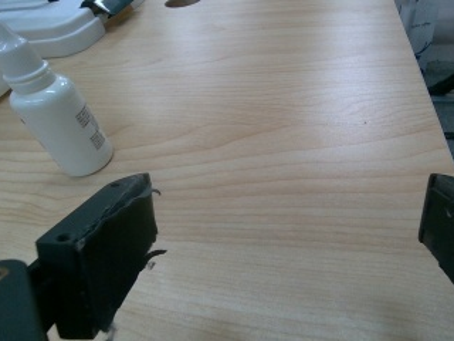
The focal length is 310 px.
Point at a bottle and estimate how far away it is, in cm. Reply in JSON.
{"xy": [53, 112], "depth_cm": 15.2}
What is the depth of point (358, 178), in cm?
15.4
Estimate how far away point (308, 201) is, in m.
0.148
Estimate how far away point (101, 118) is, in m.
0.222
